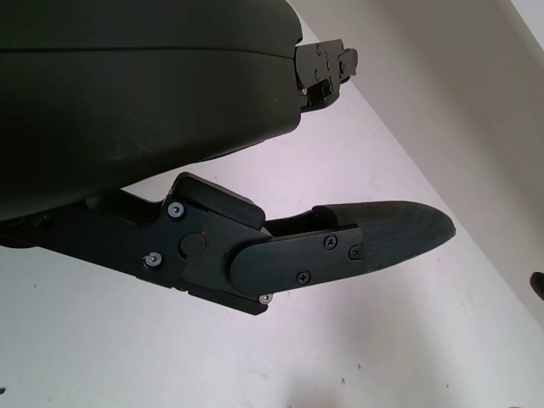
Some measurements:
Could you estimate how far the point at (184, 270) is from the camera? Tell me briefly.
77 millimeters, roughly.
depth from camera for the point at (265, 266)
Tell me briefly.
Depth: 81 millimeters.
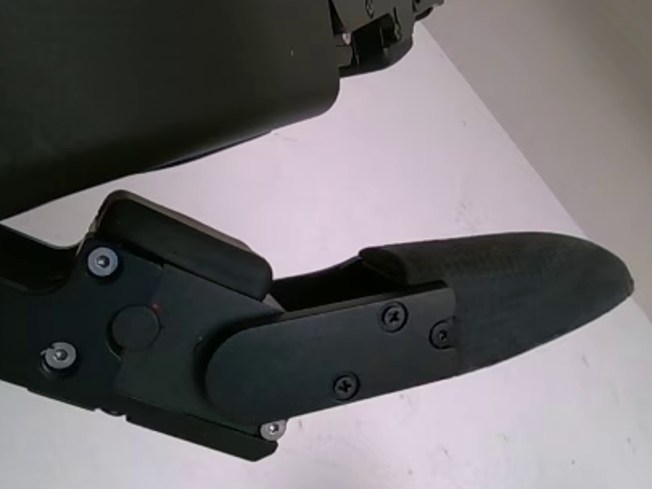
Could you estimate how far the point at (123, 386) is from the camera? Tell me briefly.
75 millimeters, roughly.
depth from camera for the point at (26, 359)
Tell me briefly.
Depth: 71 millimeters.
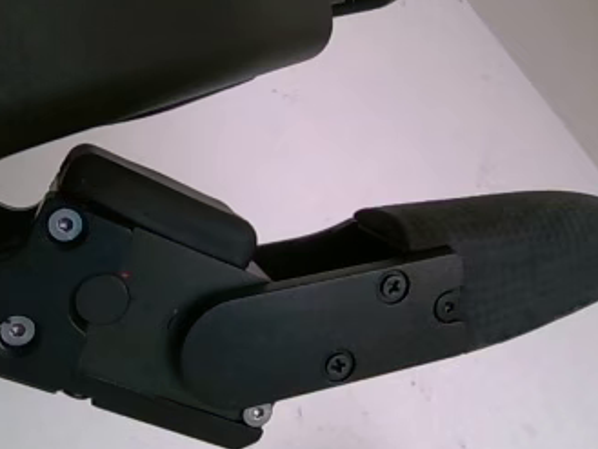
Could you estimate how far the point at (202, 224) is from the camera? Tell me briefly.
81 millimeters, roughly.
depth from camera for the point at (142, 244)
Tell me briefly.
Depth: 78 millimeters.
